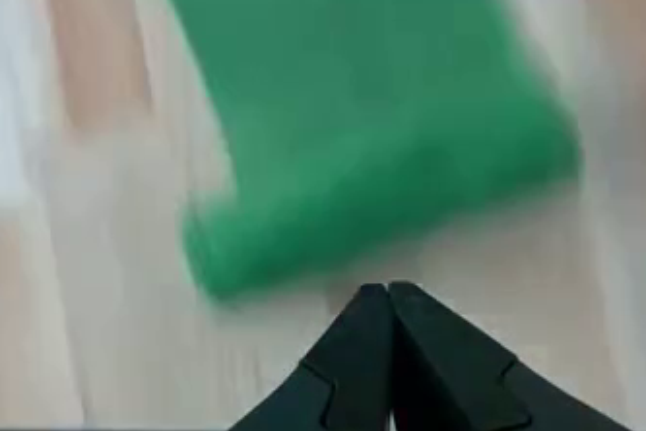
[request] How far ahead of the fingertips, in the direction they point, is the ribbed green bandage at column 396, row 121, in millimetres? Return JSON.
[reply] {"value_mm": 104}
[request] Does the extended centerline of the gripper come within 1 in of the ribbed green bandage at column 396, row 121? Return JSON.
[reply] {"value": true}
